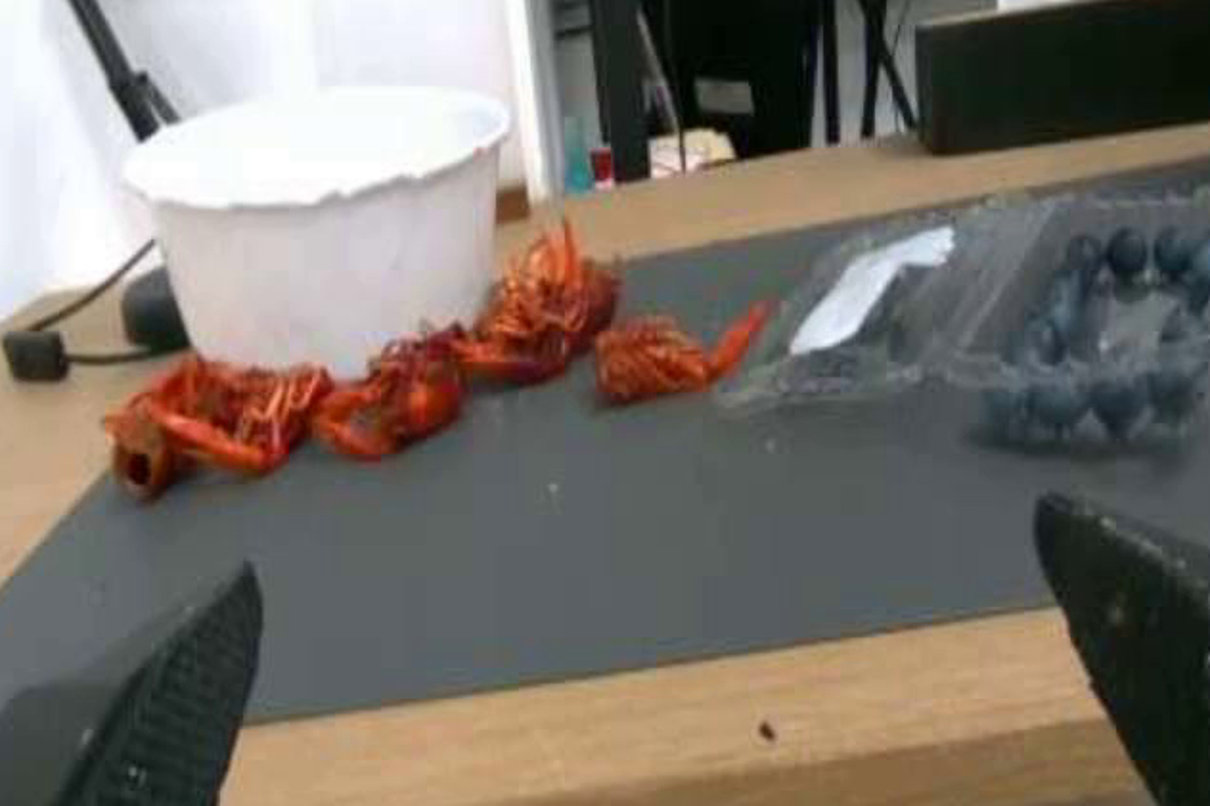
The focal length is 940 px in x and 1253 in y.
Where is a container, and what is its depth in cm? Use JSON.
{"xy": [326, 217], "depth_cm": 47.5}
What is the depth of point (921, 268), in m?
0.43
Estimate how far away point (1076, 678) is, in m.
0.26
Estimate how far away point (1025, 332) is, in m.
0.39
